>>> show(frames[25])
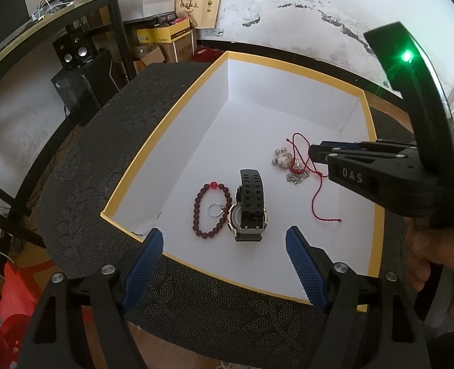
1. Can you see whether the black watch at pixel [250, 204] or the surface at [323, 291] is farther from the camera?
Farther: the black watch at pixel [250, 204]
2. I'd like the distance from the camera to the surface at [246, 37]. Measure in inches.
Its depth is about 48.1 inches.
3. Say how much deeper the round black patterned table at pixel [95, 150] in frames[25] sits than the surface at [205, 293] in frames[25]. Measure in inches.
Looks like 4.0 inches.
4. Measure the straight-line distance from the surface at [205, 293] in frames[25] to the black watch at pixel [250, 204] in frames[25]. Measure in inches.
I'd say 4.7 inches.
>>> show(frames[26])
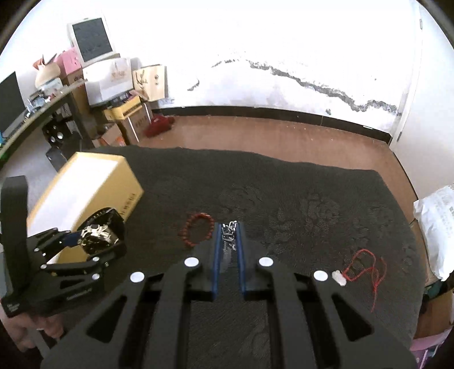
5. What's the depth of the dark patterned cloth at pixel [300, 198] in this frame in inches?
The dark patterned cloth at pixel [300, 198] sits about 13.3 inches away.
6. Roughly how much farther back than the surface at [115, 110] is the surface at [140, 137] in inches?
by 12.8 inches
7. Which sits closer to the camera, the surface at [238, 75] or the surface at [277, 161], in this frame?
The surface at [277, 161] sits closer.
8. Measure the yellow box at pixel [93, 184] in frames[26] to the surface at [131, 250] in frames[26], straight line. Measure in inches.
7.4 inches or so.
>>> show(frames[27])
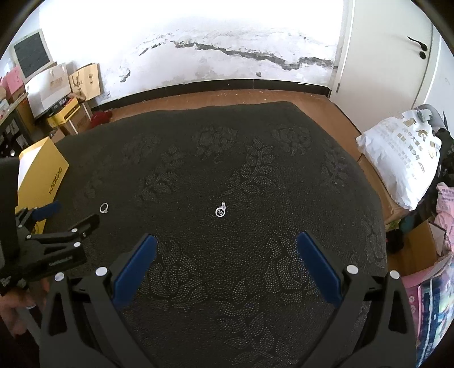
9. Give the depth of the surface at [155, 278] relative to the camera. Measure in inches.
Around 7.4 inches.
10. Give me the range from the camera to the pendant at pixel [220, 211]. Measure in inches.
9.6 inches.
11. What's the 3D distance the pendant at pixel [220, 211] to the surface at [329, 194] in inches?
Looks like 7.1 inches.
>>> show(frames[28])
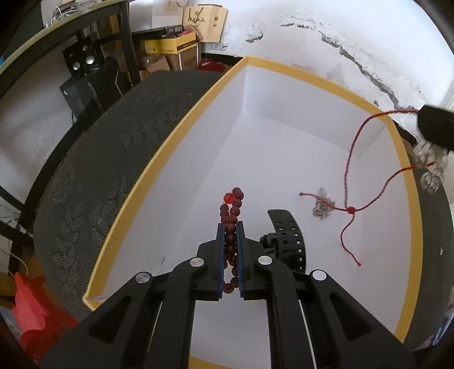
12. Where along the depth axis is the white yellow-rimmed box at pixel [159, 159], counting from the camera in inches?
4.2 inches or so.
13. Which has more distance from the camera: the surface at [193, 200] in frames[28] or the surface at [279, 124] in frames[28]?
It would be the surface at [279, 124] in frames[28].
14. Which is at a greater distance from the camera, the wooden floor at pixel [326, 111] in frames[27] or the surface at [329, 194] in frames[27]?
The wooden floor at pixel [326, 111] in frames[27] is deeper.
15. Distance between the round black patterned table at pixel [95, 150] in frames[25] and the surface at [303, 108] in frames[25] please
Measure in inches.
The distance is about 15.7 inches.
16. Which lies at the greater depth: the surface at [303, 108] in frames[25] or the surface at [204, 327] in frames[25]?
Probably the surface at [303, 108] in frames[25].
